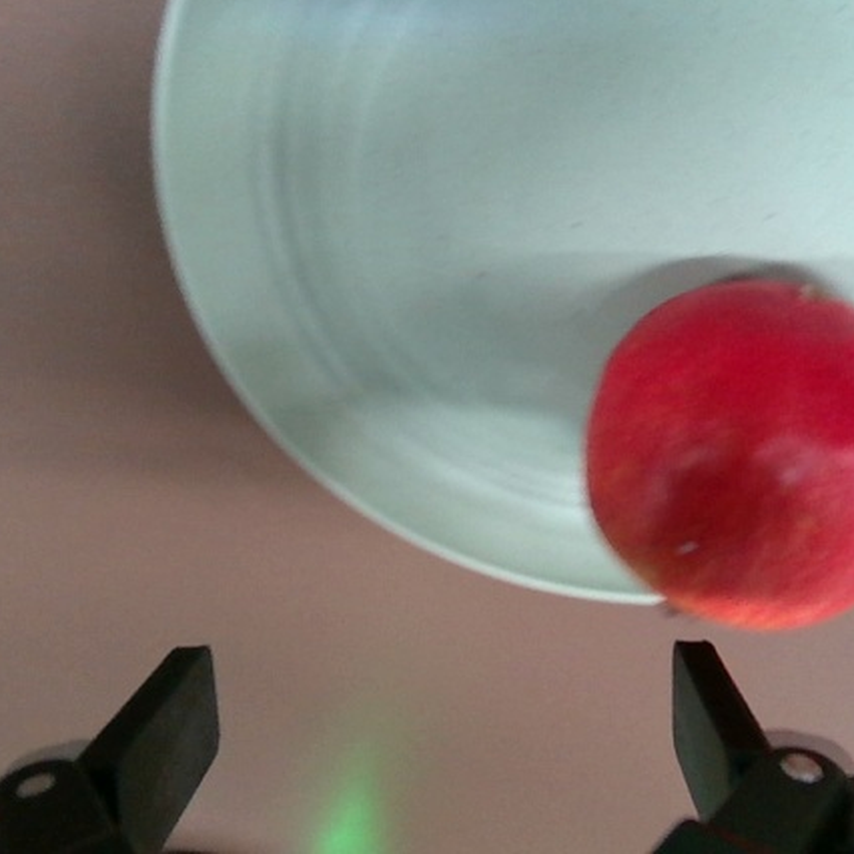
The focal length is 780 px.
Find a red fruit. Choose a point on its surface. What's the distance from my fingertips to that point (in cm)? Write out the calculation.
Where the fingertips would meet: at (444, 658), depth ≈ 16.4 cm
Red fruit: at (756, 444), depth ≈ 16.3 cm
Forward = object depth − fingertip depth = 16.3 − 16.4 = -0.1 cm
Right of the fingertips ≈ 6.6 cm
Down from the fingertips ≈ -4.5 cm
Straight-line distance = √(forward² + right² + down²) = √((-0.1)² + 6.6² + (-4.5)²) = 8.0 cm
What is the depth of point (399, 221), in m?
0.199
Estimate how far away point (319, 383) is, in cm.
22.5
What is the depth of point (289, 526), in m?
0.287
